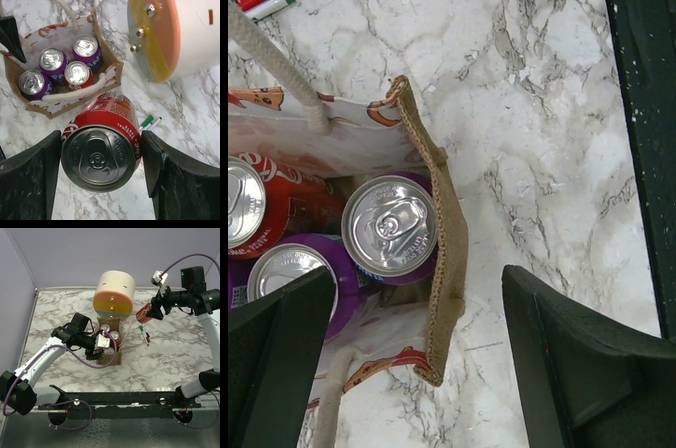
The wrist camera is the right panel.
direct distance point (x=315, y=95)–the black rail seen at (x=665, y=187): 0.267 m
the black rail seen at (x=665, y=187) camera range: 0.295 m
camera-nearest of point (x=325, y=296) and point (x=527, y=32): point (x=325, y=296)
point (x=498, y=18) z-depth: 0.311 m
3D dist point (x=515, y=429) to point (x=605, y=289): 0.135 m
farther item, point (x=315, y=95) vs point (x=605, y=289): point (x=605, y=289)
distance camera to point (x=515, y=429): 0.294 m
